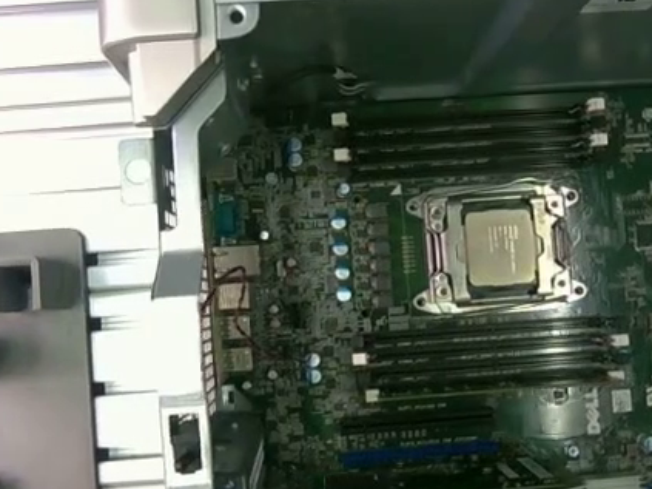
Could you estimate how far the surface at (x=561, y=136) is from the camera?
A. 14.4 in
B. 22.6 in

A

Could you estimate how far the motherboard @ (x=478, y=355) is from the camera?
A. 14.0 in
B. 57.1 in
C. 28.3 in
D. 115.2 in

A

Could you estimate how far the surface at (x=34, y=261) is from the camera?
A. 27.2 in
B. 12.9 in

B

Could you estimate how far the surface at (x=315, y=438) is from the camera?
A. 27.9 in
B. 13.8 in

B

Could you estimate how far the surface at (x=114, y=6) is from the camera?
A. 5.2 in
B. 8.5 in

B

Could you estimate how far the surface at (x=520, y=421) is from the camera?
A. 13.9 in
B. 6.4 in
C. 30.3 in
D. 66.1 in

A

